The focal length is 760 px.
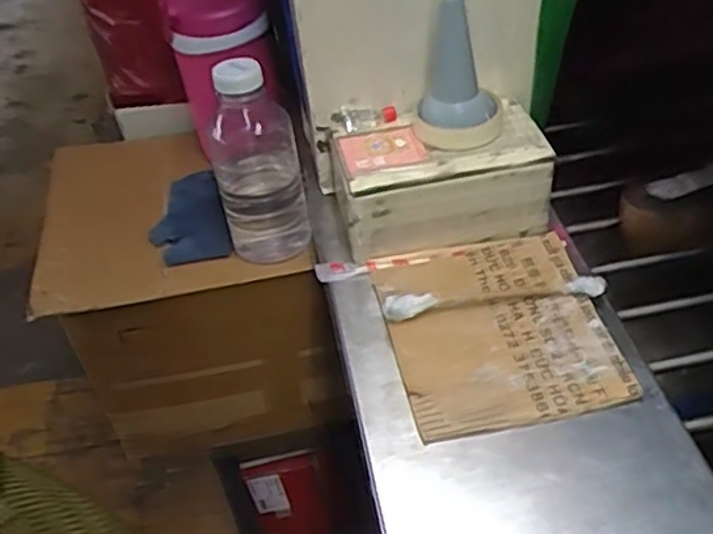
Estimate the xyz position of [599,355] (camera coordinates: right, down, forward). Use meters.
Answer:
(0.196, 0.071, 0.613)

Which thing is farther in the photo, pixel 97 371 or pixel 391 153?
pixel 97 371

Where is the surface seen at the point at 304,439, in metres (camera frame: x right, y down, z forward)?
(-0.075, 0.249, 1.094)

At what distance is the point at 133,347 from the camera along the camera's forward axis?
0.893 metres

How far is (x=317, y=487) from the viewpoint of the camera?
1.188 metres

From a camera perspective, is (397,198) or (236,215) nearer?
(397,198)

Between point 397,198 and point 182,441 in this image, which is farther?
point 182,441

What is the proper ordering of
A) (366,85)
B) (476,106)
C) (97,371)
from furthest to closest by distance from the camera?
(97,371) > (366,85) > (476,106)

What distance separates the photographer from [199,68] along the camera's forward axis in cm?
91.7

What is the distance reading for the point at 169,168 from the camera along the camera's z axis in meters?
0.991

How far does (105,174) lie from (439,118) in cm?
50.4

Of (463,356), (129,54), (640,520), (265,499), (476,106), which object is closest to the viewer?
(640,520)

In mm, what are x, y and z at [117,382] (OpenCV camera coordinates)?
(-294, 143, 934)

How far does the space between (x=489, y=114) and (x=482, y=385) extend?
0.868ft

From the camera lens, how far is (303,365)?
3.154ft

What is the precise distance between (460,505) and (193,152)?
669mm

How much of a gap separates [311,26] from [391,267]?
242 millimetres

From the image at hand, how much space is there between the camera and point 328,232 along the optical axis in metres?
0.841

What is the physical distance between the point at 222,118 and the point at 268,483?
634 millimetres

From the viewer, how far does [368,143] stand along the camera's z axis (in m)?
0.738

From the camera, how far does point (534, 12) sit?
732 millimetres

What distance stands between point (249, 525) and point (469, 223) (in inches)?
31.05

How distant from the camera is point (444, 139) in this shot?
0.708 metres
